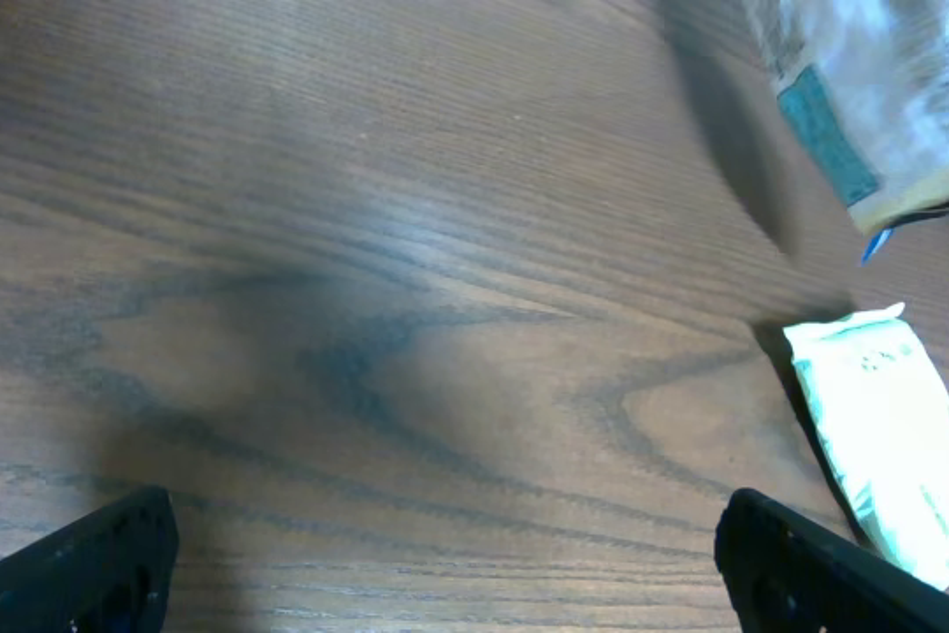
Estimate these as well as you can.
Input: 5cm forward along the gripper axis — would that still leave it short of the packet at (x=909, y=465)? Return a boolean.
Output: True
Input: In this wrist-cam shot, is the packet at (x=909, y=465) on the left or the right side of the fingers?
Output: For the packet at (x=909, y=465), it's right.
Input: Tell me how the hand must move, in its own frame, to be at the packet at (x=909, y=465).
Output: Shift 20.9cm to the right, 9.8cm down and 12.7cm forward.
